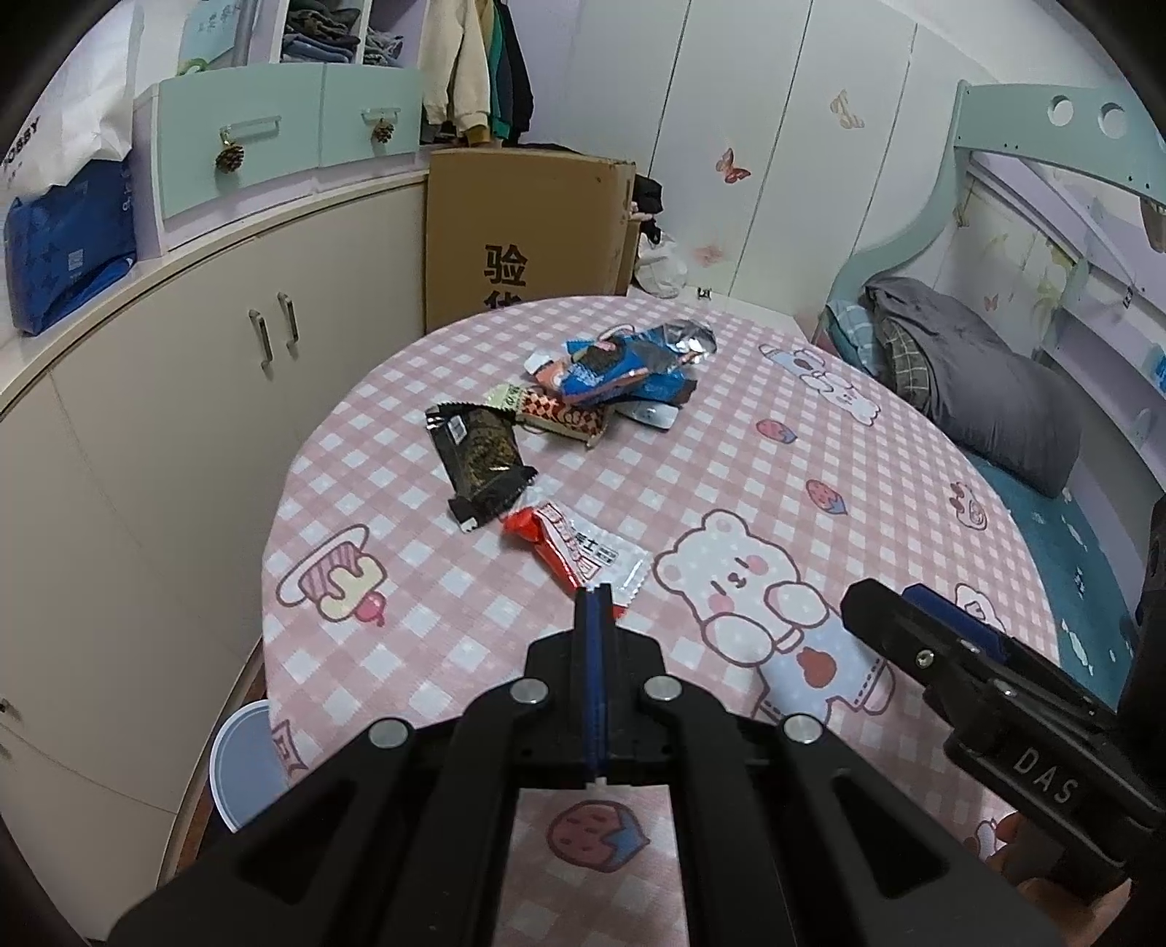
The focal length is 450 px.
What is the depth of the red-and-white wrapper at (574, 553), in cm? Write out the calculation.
Physical span ≈ 6.5 cm
Opposite edges: (506, 515), (639, 590)
Span in the image = √((639 − 506)² + (590 − 515)²) = 153 px
Distance from the camera = focal length × physical span / span in the image = 450 × 6.5 / 153 = 19.1 cm
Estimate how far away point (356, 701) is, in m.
0.13
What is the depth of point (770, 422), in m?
0.31
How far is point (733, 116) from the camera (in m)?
1.07
